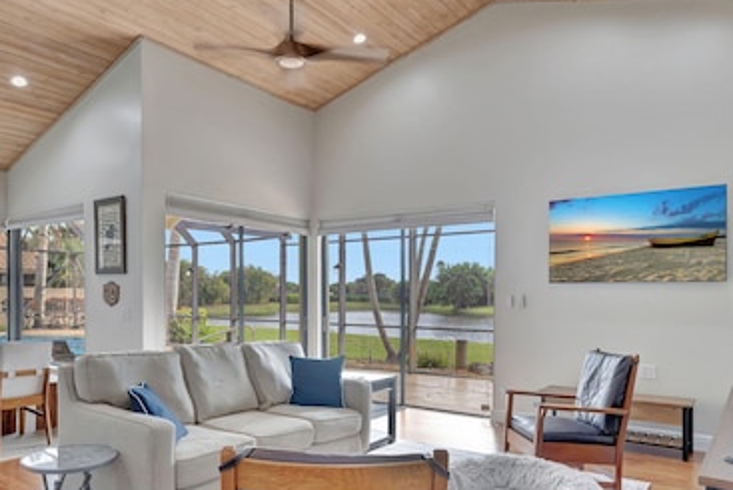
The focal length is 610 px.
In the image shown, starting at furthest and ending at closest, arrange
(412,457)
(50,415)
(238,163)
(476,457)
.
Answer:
(238,163) → (50,415) → (476,457) → (412,457)

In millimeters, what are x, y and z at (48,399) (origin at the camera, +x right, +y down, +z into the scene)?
(-2699, 1307, 4844)

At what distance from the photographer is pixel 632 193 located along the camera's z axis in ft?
18.0

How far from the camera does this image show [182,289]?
22.8ft

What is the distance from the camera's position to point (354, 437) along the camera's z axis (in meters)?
4.17

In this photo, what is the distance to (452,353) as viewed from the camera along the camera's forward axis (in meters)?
6.70

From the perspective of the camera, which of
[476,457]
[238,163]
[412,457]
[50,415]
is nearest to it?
[412,457]

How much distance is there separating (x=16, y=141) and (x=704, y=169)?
22.8 feet

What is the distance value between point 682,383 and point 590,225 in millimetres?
1526

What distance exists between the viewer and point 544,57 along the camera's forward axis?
595 cm

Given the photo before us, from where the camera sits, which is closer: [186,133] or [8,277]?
[186,133]

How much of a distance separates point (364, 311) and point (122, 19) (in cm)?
390

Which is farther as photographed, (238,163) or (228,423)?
(238,163)

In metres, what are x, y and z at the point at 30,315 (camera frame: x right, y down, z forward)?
(-4.48, 0.94, 7.71)

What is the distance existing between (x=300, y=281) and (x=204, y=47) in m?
3.88

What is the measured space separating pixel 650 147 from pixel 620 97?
521mm

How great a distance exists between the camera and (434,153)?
256 inches

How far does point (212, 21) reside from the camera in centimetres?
537

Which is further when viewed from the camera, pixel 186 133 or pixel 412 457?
pixel 186 133

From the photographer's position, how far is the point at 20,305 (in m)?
7.58

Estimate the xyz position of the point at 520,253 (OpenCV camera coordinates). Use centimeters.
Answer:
(145, 11, 597)

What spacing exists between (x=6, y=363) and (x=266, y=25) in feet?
11.7

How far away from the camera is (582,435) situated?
3740 mm
